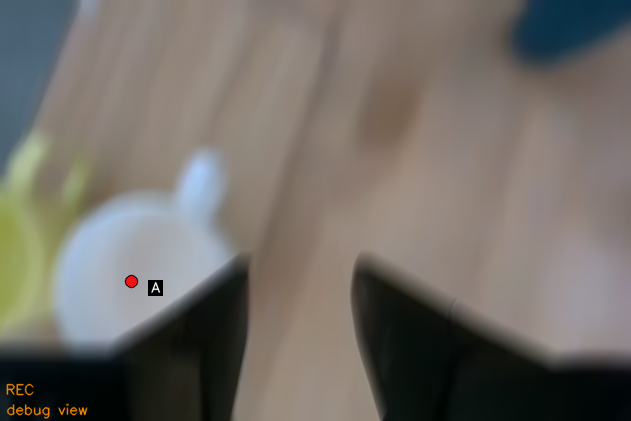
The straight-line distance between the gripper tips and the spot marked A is 11.3cm.
